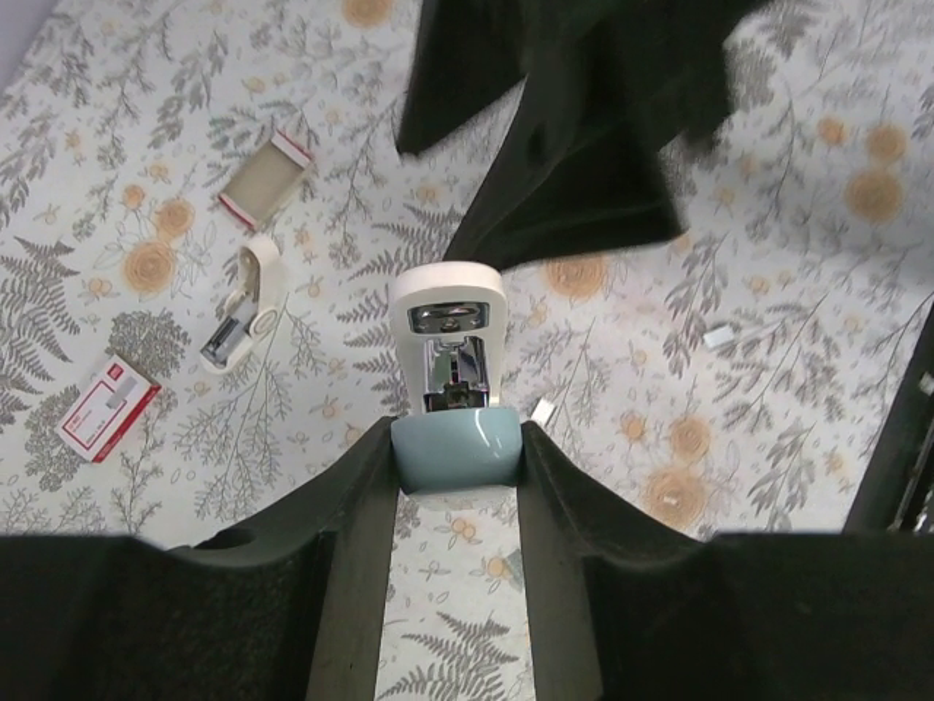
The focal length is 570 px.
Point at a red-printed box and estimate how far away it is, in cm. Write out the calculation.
Position in the image: (108, 408)
Edges: (74, 450), (136, 371)
Size in pixels = √((136 - 74)² + (450 - 371)²) = 100 px
Real size ≈ 6.9 cm
Depth = focal length · real size / size in pixels = 570 · 6.9 / 100 = 39.3 cm
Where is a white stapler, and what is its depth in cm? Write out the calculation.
Position in the image: (254, 307)
Edges: (228, 300), (277, 319)
Size in pixels = √((277 - 228)² + (319 - 300)²) = 53 px
Real size ≈ 3.5 cm
Depth = focal length · real size / size in pixels = 570 · 3.5 / 53 = 37.6 cm
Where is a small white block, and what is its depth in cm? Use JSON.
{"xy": [546, 408], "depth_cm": 39.1}
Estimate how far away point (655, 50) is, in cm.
12.4
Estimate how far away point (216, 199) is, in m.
0.424
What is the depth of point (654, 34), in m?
0.121
